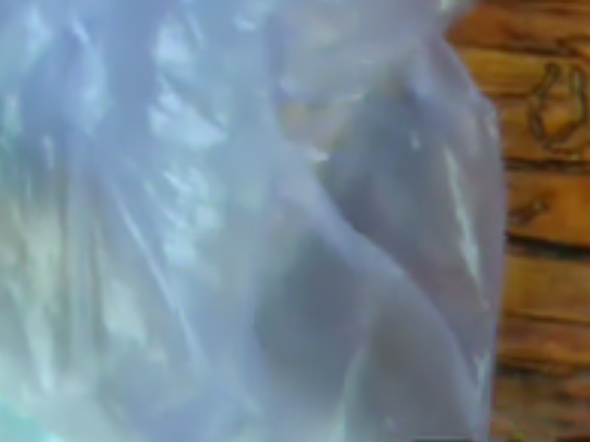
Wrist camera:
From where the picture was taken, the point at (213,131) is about 11.4 in away.
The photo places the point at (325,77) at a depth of 11.7 in.
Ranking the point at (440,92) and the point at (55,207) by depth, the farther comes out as the point at (440,92).
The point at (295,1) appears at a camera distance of 11.1 in.
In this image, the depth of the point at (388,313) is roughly 14.0 in.
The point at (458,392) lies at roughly 14.2 in from the camera.
